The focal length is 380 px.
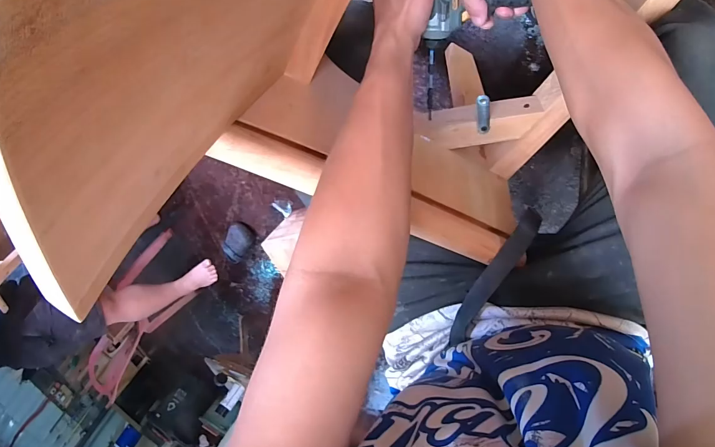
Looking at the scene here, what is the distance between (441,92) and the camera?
2.876 feet

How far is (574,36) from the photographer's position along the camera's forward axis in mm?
187

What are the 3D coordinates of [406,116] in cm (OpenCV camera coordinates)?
(4.1, -9.1, 31.8)

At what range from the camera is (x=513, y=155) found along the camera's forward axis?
1.518 ft

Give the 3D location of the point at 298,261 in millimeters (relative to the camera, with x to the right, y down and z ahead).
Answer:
(-41, 26, 264)

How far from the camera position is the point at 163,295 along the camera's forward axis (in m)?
1.68

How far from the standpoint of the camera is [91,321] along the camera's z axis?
1.23 metres

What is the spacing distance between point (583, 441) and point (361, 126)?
27.1cm

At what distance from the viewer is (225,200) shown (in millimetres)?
1534

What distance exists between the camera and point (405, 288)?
46.5cm

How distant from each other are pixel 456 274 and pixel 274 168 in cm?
23.7

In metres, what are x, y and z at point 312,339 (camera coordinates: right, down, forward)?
(-0.028, 0.069, 0.223)

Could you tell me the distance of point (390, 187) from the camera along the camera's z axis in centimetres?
27.8

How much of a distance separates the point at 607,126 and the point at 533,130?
264 mm

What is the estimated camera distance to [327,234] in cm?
26.6
